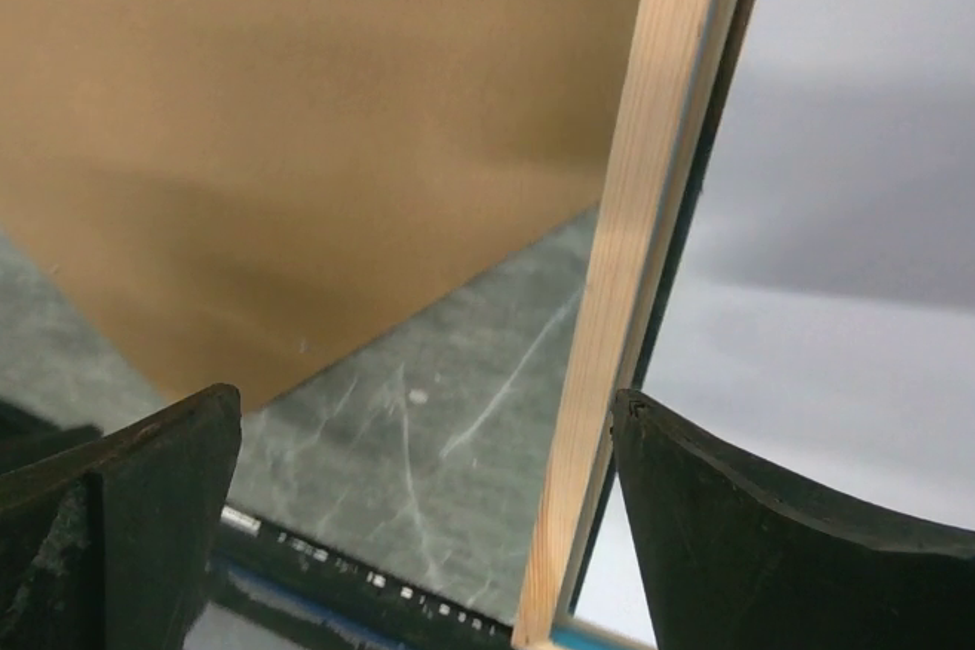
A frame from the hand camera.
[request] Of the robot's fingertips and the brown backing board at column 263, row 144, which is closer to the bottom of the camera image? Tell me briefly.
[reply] The robot's fingertips are nearer the bottom of the camera image than the brown backing board at column 263, row 144.
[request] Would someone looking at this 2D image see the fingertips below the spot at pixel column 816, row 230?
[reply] Yes.
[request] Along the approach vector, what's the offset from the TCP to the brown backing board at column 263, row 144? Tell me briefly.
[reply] Around 11.3 cm to go.
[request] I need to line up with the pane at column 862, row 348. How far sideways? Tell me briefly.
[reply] Close to 12.4 cm right.
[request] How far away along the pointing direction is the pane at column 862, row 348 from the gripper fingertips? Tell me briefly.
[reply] 3.0 cm along the approach axis.
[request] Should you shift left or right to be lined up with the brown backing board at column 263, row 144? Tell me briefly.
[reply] Left, as far as I can tell.
